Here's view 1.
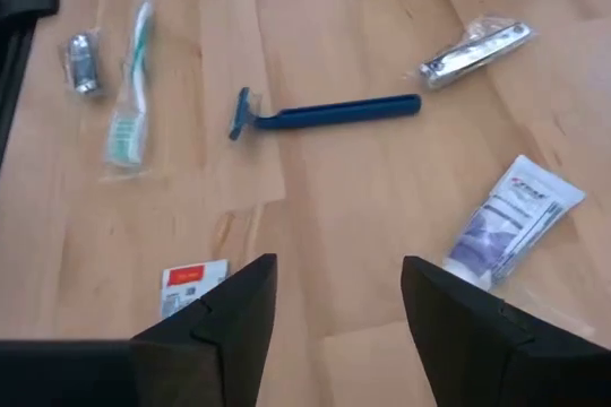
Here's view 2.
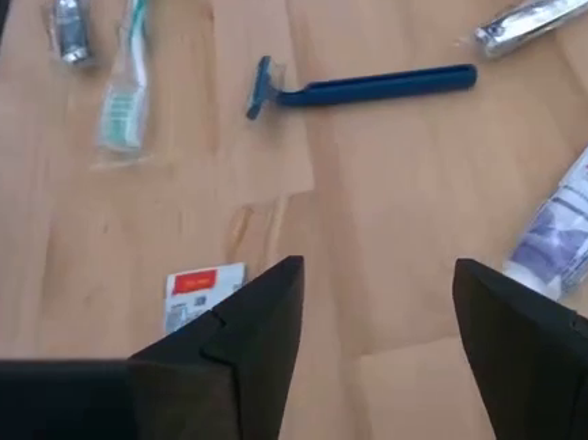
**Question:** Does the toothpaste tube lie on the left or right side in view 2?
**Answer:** Right.

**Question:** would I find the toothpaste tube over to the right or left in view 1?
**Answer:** Right.

